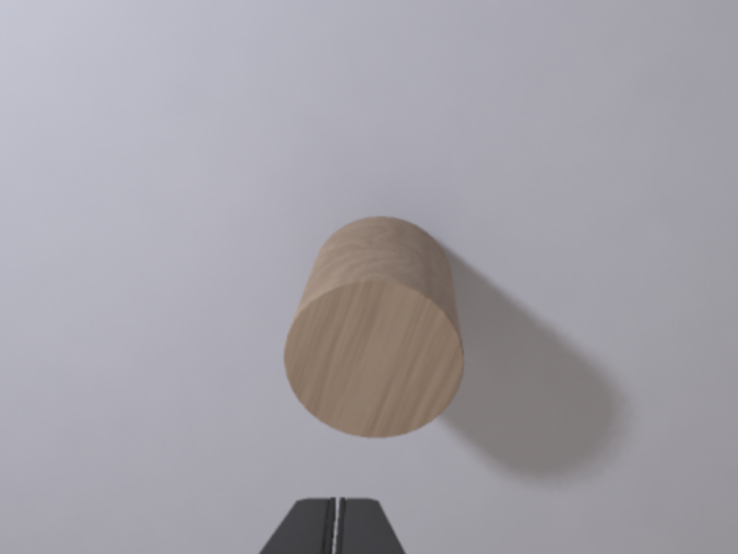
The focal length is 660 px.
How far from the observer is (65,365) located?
0.312 meters

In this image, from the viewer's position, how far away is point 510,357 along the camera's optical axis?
29.7 cm

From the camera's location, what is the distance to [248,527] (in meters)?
0.343

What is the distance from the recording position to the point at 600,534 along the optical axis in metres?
0.331

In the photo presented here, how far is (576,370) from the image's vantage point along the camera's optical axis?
0.297 metres

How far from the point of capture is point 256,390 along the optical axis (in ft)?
1.021

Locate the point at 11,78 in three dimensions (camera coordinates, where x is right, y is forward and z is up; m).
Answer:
(-0.141, 0.263, 0.079)

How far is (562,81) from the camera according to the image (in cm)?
25.1

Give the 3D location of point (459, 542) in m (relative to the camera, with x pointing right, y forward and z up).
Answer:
(0.046, 0.338, -0.135)

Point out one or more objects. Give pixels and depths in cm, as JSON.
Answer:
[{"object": "cylinder", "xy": [376, 330], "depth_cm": 21.8}]

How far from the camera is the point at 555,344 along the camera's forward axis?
0.293 metres
